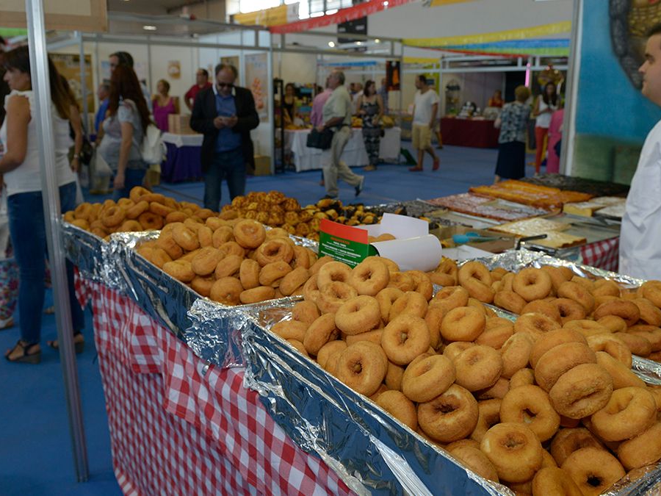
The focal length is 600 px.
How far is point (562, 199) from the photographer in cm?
392

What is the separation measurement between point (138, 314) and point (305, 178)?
9.34 m

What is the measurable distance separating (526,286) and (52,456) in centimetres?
241

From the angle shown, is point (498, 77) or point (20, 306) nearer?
point (20, 306)

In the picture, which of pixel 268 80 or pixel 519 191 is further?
pixel 268 80

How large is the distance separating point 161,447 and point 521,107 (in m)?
7.68

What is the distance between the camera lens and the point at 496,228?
3357mm

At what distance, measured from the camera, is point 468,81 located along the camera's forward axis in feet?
72.0

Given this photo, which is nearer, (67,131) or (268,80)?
(67,131)

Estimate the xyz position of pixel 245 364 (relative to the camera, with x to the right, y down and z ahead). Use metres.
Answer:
(-0.22, 0.30, 1.57)

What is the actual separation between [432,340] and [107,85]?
9054mm

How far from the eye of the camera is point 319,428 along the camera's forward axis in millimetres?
1273

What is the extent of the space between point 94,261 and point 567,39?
31.2 ft

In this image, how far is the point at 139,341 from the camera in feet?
7.16

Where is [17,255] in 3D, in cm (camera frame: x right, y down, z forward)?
(-180, 4, 360)

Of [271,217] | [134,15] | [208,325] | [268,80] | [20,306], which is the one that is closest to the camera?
[208,325]

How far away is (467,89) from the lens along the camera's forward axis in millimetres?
21914

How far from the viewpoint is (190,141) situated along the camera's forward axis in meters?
10.5

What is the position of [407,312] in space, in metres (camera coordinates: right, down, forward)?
(0.18, 0.15, 1.41)

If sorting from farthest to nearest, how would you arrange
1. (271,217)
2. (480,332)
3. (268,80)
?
1. (268,80)
2. (271,217)
3. (480,332)

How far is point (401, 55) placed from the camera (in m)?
12.8

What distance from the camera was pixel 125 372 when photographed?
2.49 metres

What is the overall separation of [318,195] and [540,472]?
8.87m
